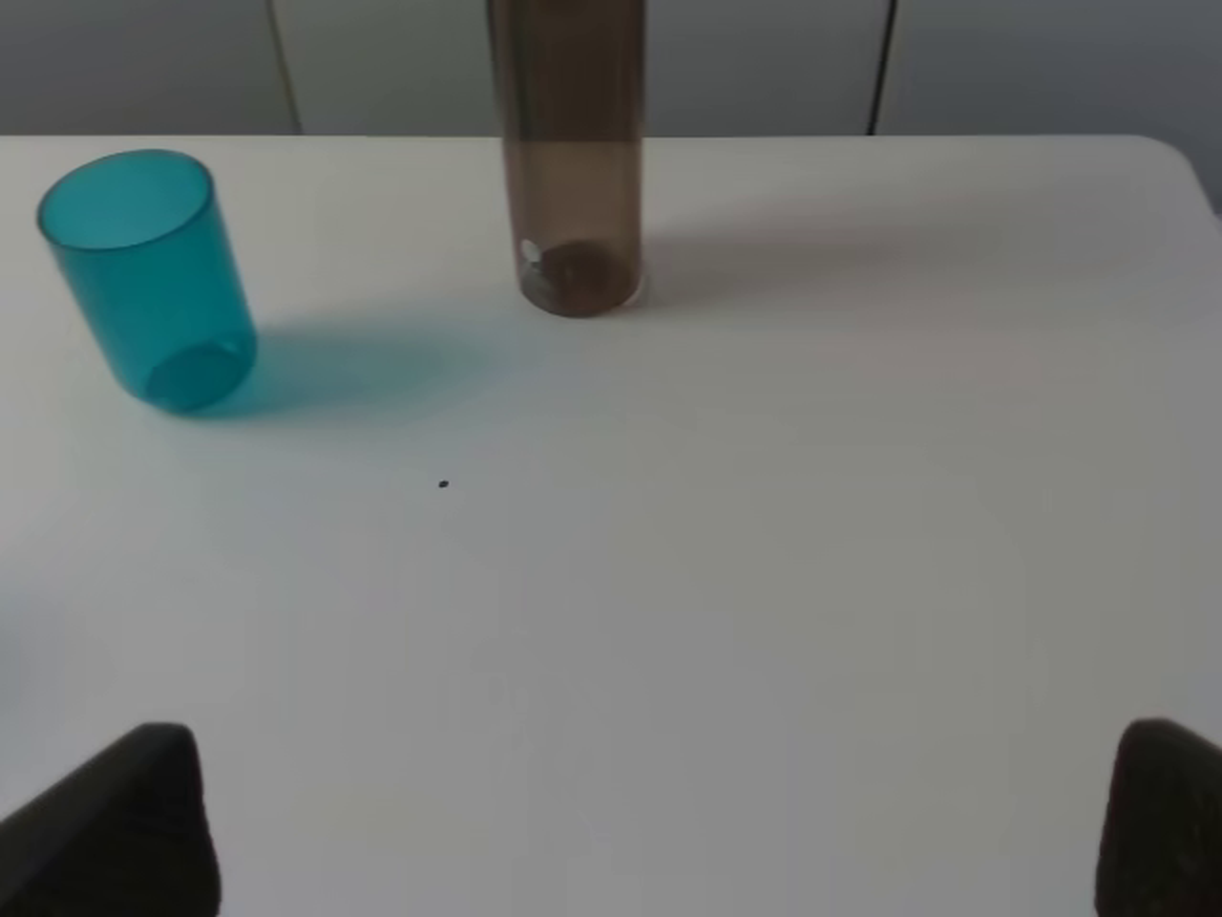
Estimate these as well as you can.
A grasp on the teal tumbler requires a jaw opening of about sixty-six millimetres.
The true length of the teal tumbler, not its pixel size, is one hundred sixteen millimetres.
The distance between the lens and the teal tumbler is four hundred eighty-four millimetres.
